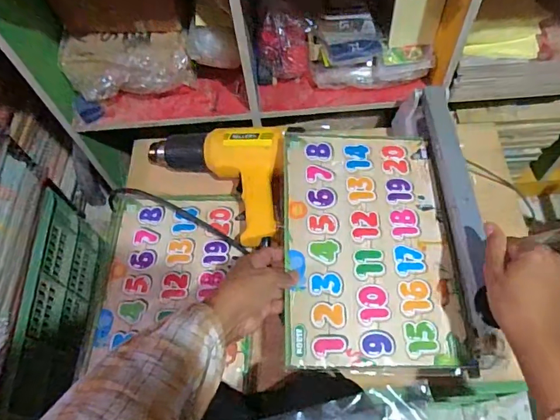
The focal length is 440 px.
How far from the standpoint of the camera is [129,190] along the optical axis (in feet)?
2.246

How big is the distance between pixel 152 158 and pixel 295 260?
0.344 metres

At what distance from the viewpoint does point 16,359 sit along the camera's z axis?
632 mm

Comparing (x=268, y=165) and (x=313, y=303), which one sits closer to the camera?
(x=313, y=303)

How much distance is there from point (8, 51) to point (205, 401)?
52.3 cm

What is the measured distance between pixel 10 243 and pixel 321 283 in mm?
438

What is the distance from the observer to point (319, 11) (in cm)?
69.5

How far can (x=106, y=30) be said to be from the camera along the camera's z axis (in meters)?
0.686

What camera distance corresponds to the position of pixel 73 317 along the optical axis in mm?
794

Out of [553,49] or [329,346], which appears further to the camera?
[553,49]

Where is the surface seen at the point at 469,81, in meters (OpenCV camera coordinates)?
(0.284, -0.192, 0.647)

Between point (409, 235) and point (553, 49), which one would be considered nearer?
point (409, 235)

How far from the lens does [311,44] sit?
27.73 inches

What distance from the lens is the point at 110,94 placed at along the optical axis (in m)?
0.696

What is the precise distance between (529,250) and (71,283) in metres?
0.726

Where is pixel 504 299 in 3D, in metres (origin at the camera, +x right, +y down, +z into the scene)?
(0.212, 0.084, 0.405)

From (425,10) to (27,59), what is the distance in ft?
1.867

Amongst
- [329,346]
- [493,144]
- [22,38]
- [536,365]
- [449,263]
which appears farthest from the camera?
[493,144]

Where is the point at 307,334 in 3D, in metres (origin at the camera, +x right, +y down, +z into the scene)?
(0.030, 0.136, 0.476)

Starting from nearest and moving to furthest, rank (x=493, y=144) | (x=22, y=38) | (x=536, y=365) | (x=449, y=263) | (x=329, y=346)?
(x=536, y=365), (x=329, y=346), (x=449, y=263), (x=22, y=38), (x=493, y=144)

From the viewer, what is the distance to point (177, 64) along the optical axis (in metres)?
0.678

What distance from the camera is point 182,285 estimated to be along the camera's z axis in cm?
62.0

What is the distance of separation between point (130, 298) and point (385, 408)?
39.6 centimetres
